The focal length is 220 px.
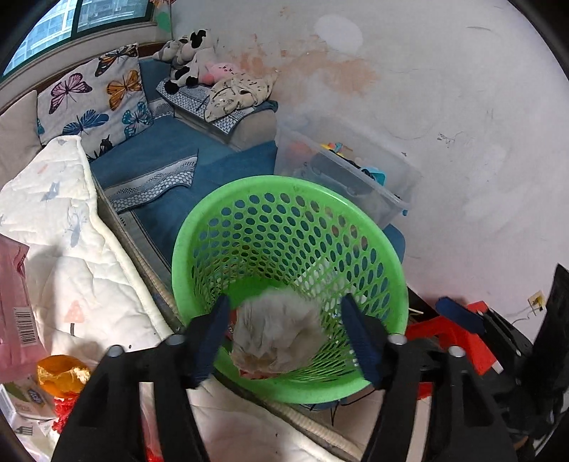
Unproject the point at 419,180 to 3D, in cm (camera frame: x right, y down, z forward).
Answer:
(43.6, -19.8, 58.6)

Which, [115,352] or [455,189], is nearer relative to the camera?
[115,352]

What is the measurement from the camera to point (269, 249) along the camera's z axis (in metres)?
0.38

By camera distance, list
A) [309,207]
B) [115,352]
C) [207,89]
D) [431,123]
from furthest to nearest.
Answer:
[207,89] > [431,123] > [309,207] > [115,352]

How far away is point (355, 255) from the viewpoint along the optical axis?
1.049ft

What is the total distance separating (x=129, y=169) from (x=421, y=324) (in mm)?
1258

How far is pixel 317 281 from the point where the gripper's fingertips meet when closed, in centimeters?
27.1

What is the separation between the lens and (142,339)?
132 millimetres

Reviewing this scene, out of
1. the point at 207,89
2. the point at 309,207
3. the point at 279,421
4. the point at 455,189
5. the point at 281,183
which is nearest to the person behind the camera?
the point at 279,421

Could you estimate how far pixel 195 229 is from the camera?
201 millimetres

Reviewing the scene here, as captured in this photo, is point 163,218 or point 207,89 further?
point 207,89

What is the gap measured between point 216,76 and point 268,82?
0.24 m

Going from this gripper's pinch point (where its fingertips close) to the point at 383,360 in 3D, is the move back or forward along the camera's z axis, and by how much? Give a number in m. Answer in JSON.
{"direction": "back", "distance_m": 0.064}

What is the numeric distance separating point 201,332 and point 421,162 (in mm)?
813

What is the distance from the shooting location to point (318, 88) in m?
0.69

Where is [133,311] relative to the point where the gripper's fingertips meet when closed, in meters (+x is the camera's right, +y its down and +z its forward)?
(-0.123, 0.022, 0.011)

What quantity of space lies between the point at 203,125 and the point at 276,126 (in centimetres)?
32.8

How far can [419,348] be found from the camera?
0.215 feet

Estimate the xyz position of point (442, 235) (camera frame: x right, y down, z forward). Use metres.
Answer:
(0.634, -0.025, 0.709)

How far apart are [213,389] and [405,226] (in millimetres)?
883

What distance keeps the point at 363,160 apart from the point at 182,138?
764 mm

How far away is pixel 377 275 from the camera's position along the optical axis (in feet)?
0.93

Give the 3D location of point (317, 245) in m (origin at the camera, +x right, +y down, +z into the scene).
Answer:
(0.056, 0.006, 0.358)

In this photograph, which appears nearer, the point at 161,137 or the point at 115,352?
the point at 115,352

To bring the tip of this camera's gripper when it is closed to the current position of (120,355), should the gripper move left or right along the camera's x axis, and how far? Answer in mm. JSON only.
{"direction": "left", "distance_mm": 64}

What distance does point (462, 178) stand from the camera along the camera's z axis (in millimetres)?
549

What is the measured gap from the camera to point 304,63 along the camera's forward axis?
0.65 meters
